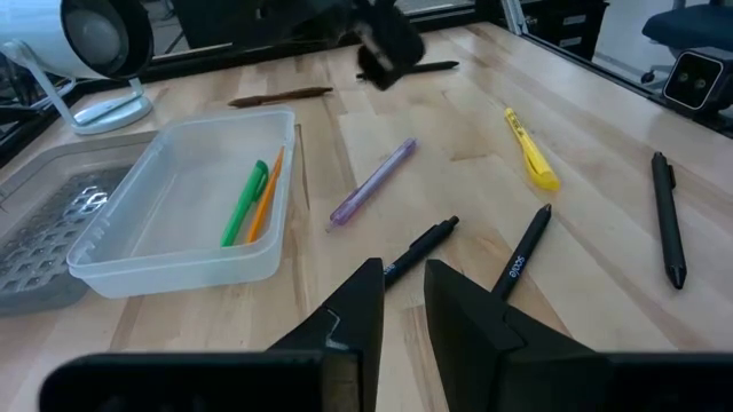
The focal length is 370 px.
From the camera's view, which side of the yellow marker at column 529, row 149 faces away from the green pen at column 245, row 200, left or right, so a sideways reach there won't hit the green pen at column 245, row 200?
A. left
B. right
B
If this photo were printed on clear film and viewed from the front, would the green pen at column 245, row 200 be on the right or left of the lilac pen at column 372, row 182?
A. right
B. left
B
